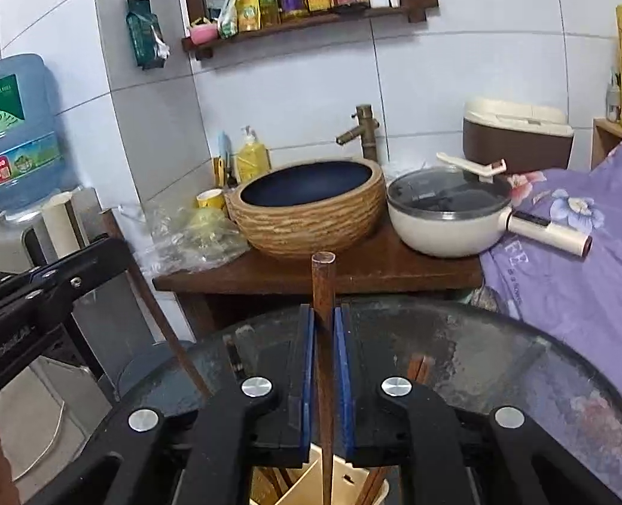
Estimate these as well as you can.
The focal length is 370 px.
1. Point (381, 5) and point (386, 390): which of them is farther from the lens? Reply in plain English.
Of point (381, 5) and point (386, 390), the one farther from the camera is point (381, 5).
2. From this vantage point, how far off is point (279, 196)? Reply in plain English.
In camera coordinates, point (279, 196) has a depth of 40.3 in.
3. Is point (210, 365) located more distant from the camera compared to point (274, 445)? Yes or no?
Yes
